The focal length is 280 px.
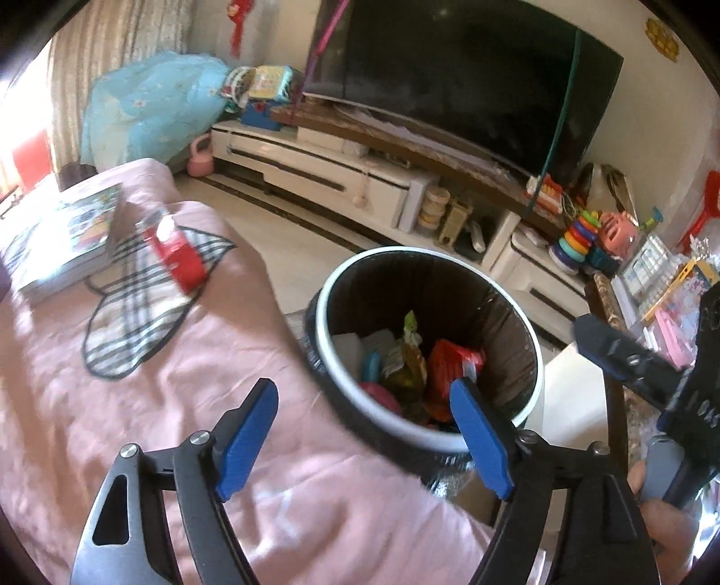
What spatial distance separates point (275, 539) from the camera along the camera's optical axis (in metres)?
0.117

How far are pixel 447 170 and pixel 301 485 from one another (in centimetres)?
93.9

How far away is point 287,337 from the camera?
20.9 centimetres

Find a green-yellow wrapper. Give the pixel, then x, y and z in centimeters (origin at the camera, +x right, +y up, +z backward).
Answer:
(407, 359), at (3.7, -4.3, -23.3)

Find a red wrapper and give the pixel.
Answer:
(454, 359)

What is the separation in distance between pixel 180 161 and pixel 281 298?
1.116 meters

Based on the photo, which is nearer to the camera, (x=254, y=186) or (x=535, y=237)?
(x=535, y=237)

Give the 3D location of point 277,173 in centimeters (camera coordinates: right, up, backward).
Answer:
(-39.1, 61.7, -111.5)

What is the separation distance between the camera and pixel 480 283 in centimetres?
28.1

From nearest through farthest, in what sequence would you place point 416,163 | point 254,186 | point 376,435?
point 376,435 < point 416,163 < point 254,186

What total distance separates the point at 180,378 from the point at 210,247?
0.143m

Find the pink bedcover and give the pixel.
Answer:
[135, 427]

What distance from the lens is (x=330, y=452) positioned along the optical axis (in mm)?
161

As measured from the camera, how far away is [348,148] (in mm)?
956

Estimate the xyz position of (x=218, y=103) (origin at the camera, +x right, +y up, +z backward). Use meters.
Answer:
(-0.783, 1.109, -1.037)

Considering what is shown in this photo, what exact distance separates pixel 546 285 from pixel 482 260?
0.928ft

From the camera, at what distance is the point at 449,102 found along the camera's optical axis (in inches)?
31.20

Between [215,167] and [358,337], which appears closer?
[358,337]

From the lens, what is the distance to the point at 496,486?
6.0cm

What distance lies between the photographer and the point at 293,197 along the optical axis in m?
1.191

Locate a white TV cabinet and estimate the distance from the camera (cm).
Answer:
(342, 176), 98.6 cm
